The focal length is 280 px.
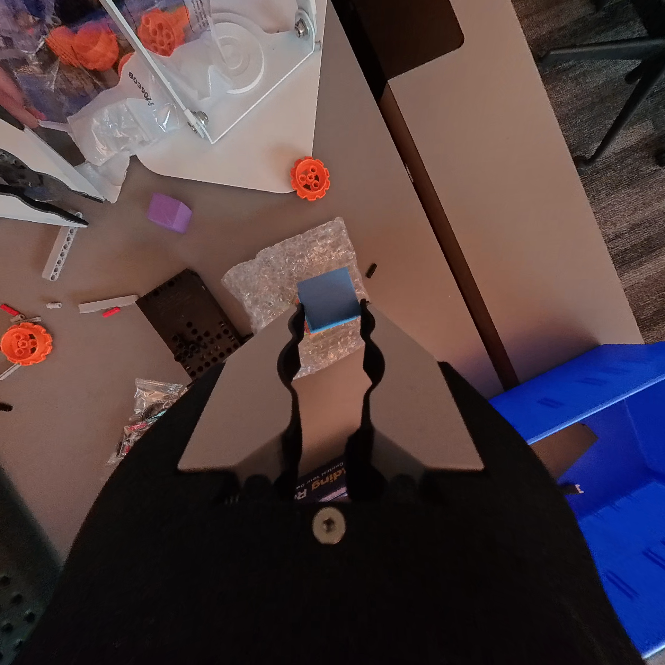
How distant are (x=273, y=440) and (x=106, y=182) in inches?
12.95

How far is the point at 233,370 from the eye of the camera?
8.9 centimetres

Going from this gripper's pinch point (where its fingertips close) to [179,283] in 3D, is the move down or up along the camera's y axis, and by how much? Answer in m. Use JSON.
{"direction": "up", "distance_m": 0.031}

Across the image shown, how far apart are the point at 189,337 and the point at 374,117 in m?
0.292

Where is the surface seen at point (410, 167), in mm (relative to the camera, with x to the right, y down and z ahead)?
(87, -183, 310)

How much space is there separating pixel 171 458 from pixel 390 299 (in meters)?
0.267

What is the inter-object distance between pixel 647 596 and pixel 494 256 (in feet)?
1.142

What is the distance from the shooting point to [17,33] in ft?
0.798

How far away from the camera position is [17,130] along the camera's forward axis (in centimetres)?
19.1

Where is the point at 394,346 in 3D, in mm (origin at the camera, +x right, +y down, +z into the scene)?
(22, 5, 100)

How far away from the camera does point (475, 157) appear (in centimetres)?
30.3

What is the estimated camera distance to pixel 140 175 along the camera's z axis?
27.4 centimetres

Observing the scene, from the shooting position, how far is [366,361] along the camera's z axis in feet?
0.366

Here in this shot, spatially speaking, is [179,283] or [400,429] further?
[179,283]

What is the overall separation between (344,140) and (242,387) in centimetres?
30.1

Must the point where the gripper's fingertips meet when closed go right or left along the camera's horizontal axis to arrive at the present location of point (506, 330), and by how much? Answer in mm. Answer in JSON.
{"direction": "right", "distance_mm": 197}

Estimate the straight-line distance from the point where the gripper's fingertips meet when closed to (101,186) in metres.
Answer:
0.278

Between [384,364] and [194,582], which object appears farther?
[384,364]

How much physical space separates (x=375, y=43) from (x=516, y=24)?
0.514 feet

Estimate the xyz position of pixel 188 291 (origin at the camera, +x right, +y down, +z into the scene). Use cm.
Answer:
(-13.5, -3.8, 26.1)

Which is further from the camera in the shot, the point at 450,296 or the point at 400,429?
the point at 450,296

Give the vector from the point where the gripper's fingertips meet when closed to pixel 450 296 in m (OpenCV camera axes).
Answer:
(0.129, -0.024, 0.155)

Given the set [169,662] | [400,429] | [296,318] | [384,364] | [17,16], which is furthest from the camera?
[17,16]

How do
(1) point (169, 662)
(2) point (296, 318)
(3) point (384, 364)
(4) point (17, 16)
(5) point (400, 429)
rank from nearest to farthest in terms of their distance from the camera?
(1) point (169, 662), (5) point (400, 429), (3) point (384, 364), (2) point (296, 318), (4) point (17, 16)

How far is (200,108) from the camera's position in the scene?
9.85 inches

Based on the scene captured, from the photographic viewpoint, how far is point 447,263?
0.306 meters

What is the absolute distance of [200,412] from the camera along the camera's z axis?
7.5cm
